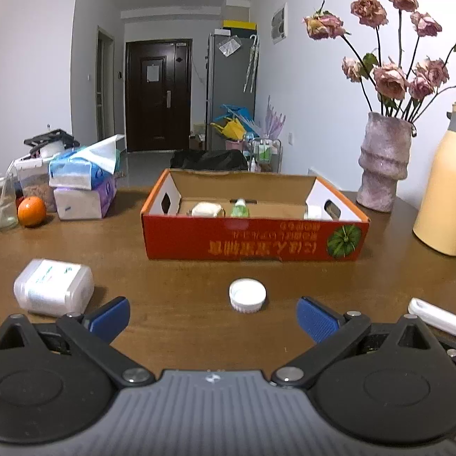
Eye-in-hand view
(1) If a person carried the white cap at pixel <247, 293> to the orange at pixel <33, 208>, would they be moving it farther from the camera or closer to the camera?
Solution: Farther
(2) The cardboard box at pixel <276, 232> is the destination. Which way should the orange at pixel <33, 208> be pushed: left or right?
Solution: Right
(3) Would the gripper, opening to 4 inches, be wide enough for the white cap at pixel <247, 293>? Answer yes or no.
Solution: Yes
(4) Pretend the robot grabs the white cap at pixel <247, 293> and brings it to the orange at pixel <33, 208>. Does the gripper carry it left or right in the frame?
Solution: Left
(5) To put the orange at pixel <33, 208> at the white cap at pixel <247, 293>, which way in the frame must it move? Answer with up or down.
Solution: Down
